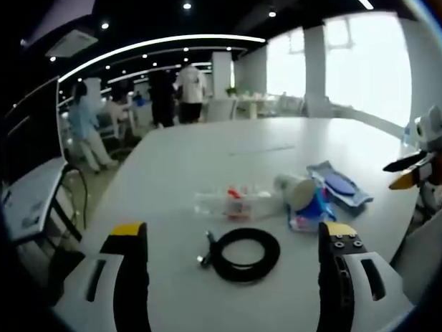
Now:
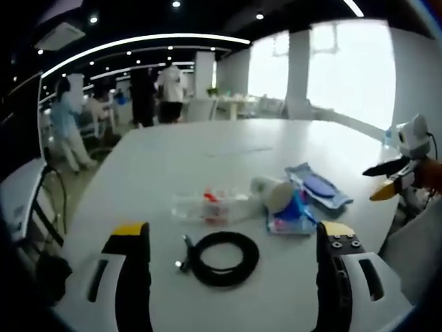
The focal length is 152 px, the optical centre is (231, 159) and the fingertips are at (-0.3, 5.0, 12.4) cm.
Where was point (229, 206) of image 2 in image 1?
[252, 203]
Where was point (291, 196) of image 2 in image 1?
[312, 193]
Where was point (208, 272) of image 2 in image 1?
[229, 268]
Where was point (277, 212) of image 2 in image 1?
[299, 210]
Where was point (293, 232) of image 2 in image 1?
[314, 230]
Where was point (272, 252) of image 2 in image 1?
[294, 249]
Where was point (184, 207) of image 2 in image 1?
[207, 204]
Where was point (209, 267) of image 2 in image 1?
[230, 262]
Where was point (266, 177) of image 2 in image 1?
[288, 175]
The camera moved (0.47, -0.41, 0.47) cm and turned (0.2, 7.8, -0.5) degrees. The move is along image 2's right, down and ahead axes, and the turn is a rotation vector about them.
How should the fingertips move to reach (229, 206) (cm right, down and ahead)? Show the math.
In image 1: (252, 203)
Lens distortion: small
With the camera's turn undone = (252, 203) rotated by (-0.2, -7.8, 0.5) degrees = (231, 203)
Shift in y = 203 - 206 = -3 px, too small to triangulate
Depth ≈ 27.0 cm
Right of the camera ≈ -0.4 cm
Down from the camera ≈ 8.6 cm
Offset = (right, down, depth) - fingertips = (-0.4, 8.6, 27.0) - (-0.3, 5.0, 12.4) = (-0.1, 3.6, 14.6) cm
Between the fingers? no
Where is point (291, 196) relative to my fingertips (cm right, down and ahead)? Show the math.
In image 1: (312, 193)
Lens distortion: too large to triangulate
Depth ≈ 29.4 cm
Right of the camera ≈ 12.4 cm
Down from the camera ≈ 7.6 cm
Offset = (right, down, depth) - fingertips = (12.4, 7.6, 29.4) - (-0.3, 5.0, 12.4) = (12.7, 2.6, 17.0) cm
Between the fingers? no
